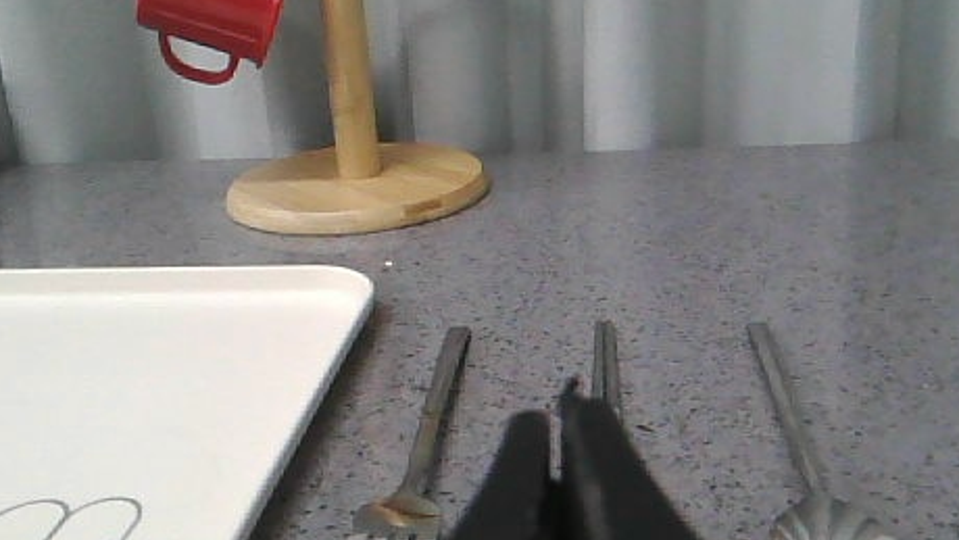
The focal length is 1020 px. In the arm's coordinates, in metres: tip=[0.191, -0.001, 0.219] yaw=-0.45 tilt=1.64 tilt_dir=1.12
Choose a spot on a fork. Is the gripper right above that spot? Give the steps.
Fork: at (407, 507)
Going straight down, the gripper lands: below the picture
Error right in the picture ≈ -0.046 m
Error up in the picture ≈ 0.137 m
Picture right, in the arm's axes = (cos(yaw), sin(yaw)) = (cos(-0.45), sin(-0.45)) = (0.900, -0.435)
Picture up, in the arm's axes = (-sin(yaw), cos(yaw)) = (0.435, 0.900)
Move = error right × picture right + error up × picture up = -0.046 × (0.900, -0.435) + 0.137 × (0.435, 0.900) = (0.018, 0.143) m
Goal = tip + move = (0.191, -0.001) + (0.018, 0.143) = (0.209, 0.142) m
Length of the move = √(0.018² + 0.143²) = 0.144 m
Lined up (within 0.02 m)? 0.144 ≥ 0.02, so no
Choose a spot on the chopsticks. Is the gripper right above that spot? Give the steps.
Chopsticks: at (603, 357)
Going straight down, the gripper lands: below the picture
Error right in the picture ≈ 0.011 m
Error up in the picture ≈ 0.256 m
Picture right, in the arm's axes = (cos(yaw), sin(yaw)) = (cos(-0.45), sin(-0.45)) = (0.900, -0.435)
Picture up, in the arm's axes = (-sin(yaw), cos(yaw)) = (0.435, 0.900)
Move = error right × picture right + error up × picture up = 0.011 × (0.900, -0.435) + 0.256 × (0.435, 0.900) = (0.121, 0.226) m
Goal = tip + move = (0.191, -0.001) + (0.121, 0.226) = (0.312, 0.225) m
Length of the move = √(0.121² + 0.226²) = 0.256 m
Lined up (within 0.02 m)? 0.256 ≥ 0.02, so no
